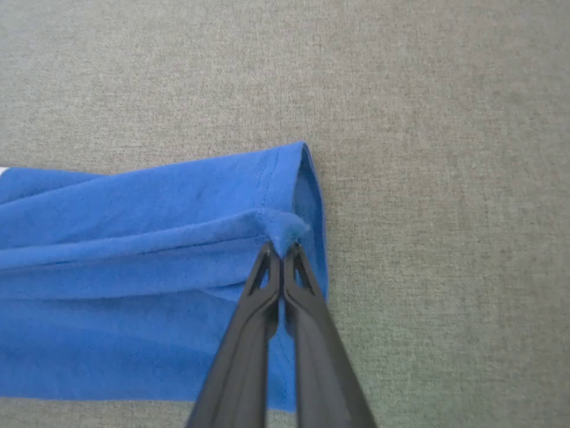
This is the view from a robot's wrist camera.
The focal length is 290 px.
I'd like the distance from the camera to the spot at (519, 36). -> 17.8cm.
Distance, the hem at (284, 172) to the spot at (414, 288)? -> 8.1cm.
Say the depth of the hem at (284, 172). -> 13.7cm.
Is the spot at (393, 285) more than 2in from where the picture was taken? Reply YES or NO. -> YES.
